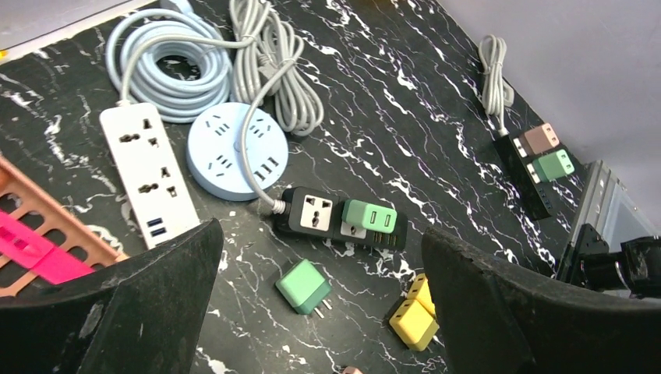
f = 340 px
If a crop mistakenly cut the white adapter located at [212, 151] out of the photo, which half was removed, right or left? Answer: left
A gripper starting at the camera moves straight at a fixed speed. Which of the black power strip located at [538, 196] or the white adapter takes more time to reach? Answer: the black power strip
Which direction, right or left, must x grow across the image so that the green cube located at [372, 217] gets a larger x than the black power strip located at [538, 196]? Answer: left
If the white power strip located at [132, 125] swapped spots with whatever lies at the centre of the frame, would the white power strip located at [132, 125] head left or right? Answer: right
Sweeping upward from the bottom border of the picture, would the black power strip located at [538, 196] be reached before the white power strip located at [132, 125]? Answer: yes
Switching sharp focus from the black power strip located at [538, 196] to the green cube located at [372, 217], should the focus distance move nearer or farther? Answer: nearer
